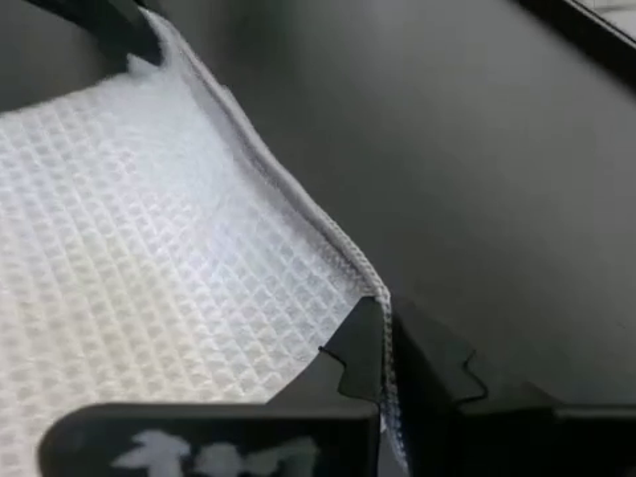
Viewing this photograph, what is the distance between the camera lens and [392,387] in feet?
0.300

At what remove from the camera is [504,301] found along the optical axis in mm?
207

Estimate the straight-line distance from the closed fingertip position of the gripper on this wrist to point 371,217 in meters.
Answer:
0.124

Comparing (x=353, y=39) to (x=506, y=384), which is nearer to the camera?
(x=506, y=384)

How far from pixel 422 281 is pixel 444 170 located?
84mm

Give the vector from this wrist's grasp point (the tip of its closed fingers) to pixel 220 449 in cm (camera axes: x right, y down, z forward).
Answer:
(-2.5, -0.1, -7.2)

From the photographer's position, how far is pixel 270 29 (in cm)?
32.4

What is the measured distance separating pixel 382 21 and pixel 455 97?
0.339 feet

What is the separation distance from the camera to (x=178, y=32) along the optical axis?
301mm

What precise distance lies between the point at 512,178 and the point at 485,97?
8.3cm

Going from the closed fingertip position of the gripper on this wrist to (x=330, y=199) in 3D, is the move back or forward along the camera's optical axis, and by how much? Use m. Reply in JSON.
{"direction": "forward", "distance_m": 0.123}

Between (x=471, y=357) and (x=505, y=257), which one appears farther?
(x=505, y=257)

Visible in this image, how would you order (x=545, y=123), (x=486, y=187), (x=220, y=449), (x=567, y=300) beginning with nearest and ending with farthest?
1. (x=220, y=449)
2. (x=567, y=300)
3. (x=486, y=187)
4. (x=545, y=123)

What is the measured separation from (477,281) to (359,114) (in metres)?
0.132

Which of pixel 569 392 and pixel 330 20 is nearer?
pixel 569 392

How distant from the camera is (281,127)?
0.855 ft

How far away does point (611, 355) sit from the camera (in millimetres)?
196

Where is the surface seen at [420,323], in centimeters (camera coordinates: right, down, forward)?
(2.1, 1.7, 8.6)

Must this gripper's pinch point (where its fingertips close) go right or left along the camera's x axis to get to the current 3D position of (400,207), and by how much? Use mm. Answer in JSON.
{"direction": "right", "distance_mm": 29}

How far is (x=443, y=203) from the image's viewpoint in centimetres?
24.1

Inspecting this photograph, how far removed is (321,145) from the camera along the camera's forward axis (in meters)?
0.256

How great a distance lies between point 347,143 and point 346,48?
4.22 inches

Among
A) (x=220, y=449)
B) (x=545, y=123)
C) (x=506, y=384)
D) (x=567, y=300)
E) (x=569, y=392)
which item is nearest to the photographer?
(x=220, y=449)

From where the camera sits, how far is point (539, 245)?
232 mm

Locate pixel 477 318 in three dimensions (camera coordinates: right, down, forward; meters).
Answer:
(0.076, 0.038, 0.199)

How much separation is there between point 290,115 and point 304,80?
0.040 metres

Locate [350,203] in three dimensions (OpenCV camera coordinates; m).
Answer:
(0.018, -0.019, 0.231)
